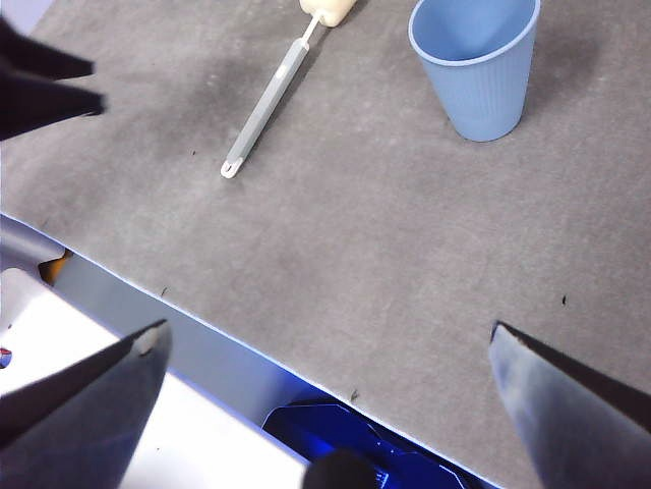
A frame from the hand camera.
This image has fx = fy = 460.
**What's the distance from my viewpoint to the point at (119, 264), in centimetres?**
48.5 cm

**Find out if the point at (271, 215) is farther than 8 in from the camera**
Yes

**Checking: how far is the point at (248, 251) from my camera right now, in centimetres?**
42.9 cm

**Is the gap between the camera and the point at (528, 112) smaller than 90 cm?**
Yes

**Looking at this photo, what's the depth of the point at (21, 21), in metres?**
0.747 m

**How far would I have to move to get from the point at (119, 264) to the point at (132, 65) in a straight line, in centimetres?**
29.2 cm

